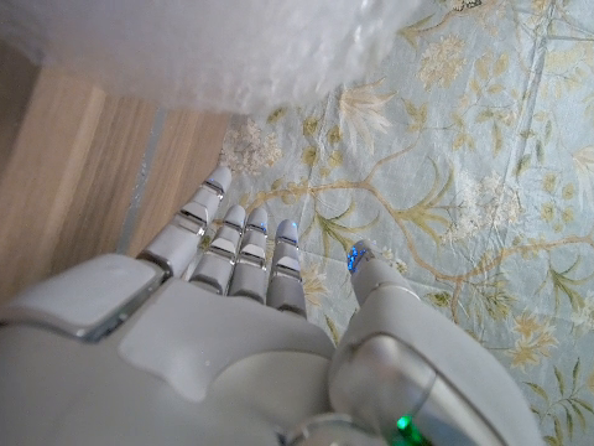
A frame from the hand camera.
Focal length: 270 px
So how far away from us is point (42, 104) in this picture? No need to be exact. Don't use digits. eleven centimetres
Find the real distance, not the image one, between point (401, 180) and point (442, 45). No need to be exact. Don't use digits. twenty-two centimetres
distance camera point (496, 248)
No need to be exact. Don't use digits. fifty-two centimetres
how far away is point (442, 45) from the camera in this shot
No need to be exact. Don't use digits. fifty-one centimetres
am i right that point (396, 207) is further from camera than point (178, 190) yes
